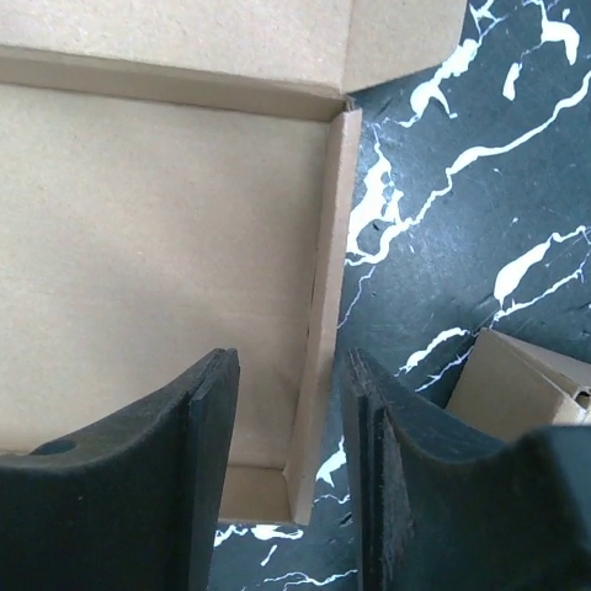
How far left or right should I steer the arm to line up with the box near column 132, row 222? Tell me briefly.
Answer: Approximately 5.0 centimetres left.
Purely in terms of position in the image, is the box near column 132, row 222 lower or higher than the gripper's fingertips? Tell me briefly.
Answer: In the image, the box near column 132, row 222 appears higher than the gripper's fingertips.
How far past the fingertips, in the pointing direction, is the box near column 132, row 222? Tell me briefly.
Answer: The box near column 132, row 222: 3.8 centimetres.
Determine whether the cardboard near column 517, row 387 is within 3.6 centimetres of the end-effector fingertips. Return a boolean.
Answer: False
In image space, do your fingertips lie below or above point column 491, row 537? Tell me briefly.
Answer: In the frame, the fingertips are above point column 491, row 537.
